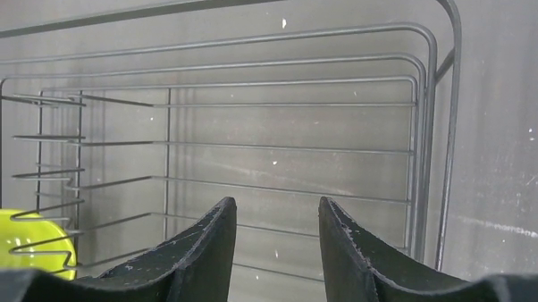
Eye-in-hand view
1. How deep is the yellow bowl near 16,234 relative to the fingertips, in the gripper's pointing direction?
65mm
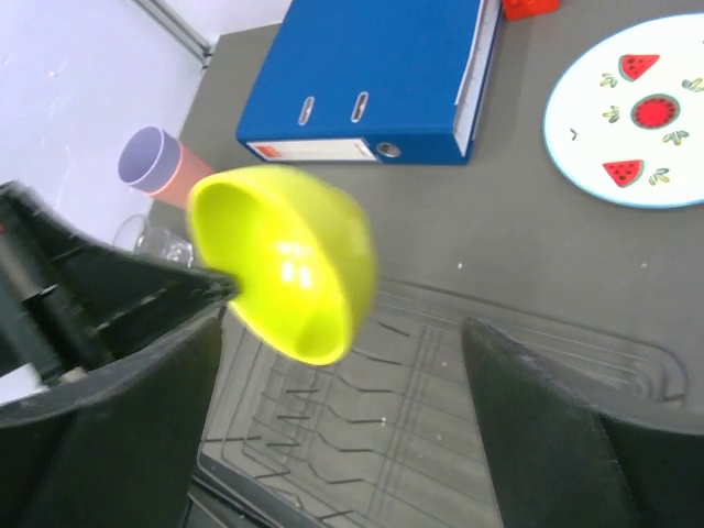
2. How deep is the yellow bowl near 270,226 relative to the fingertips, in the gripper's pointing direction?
103mm
